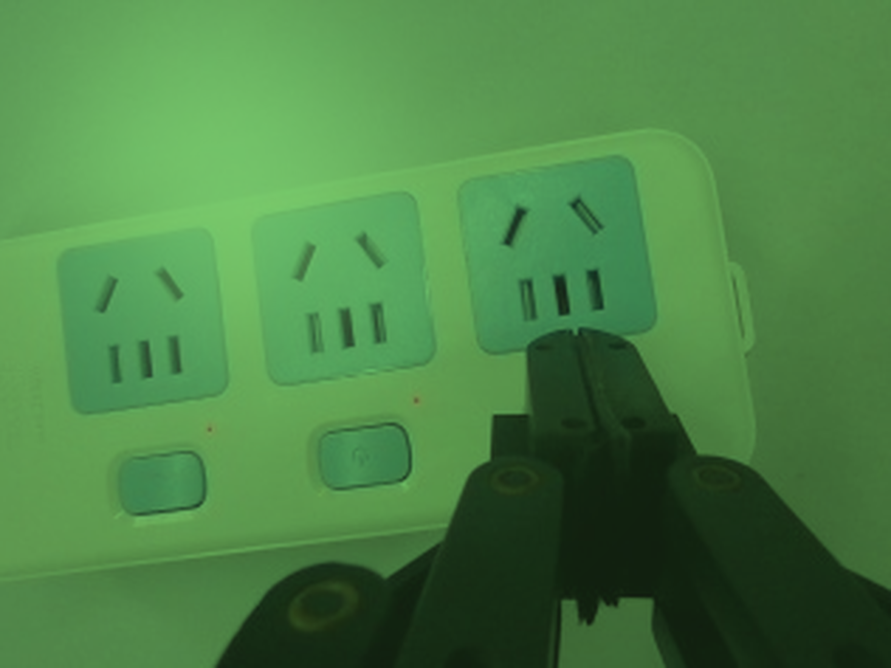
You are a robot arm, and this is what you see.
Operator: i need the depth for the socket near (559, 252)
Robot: Close to 11.7 centimeters.
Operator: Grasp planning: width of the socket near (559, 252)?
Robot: 3.4 centimeters
